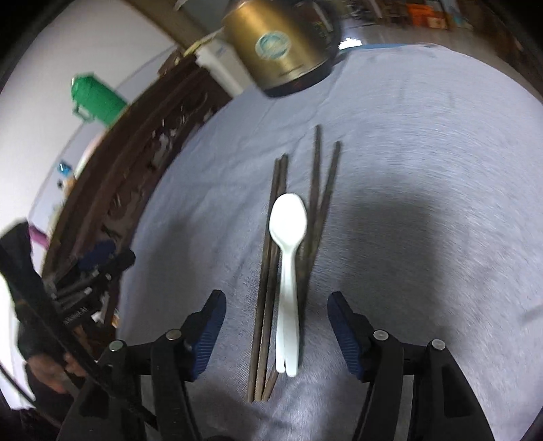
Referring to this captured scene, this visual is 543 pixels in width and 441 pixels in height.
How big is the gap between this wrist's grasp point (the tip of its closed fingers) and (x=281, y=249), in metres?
0.047

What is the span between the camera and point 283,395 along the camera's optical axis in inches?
4.66

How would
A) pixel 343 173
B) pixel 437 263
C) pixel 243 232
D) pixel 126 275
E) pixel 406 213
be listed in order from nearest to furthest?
pixel 437 263
pixel 406 213
pixel 343 173
pixel 243 232
pixel 126 275

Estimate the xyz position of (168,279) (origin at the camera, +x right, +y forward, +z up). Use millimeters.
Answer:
(-139, 245, -54)

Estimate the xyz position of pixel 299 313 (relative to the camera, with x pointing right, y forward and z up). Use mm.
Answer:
(18, 142, -54)

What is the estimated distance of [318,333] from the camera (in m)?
0.129

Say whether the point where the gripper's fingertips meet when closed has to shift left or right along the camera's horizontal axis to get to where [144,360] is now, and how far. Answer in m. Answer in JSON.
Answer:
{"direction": "left", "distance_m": 0.054}

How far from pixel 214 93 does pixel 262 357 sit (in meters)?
0.794

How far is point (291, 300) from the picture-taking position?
0.146 meters

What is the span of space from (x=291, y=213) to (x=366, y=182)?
0.228 ft

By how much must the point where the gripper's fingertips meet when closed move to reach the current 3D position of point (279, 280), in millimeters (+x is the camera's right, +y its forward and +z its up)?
(3, 33, 3)

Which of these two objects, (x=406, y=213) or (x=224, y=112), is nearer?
(x=406, y=213)

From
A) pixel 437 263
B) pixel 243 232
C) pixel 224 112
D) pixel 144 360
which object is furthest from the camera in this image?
pixel 224 112

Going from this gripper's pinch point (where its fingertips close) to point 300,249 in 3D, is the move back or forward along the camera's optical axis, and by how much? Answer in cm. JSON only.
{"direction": "forward", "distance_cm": 3.5}

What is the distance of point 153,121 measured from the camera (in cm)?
42.9

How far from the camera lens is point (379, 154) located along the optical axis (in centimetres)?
16.0

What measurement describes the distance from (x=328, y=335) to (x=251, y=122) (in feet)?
1.067

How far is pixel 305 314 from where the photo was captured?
13.9 cm

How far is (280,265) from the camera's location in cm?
16.7

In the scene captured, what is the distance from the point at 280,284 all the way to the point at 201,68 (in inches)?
30.90

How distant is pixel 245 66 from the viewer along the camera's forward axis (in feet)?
0.883

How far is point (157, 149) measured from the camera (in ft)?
1.501

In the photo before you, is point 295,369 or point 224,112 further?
point 224,112

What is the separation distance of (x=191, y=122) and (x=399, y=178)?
62.1 centimetres

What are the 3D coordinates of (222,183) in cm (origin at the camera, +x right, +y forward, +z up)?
(-7.0, 26.7, 7.4)

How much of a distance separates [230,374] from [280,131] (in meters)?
0.283

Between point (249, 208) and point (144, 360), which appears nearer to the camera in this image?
point (144, 360)
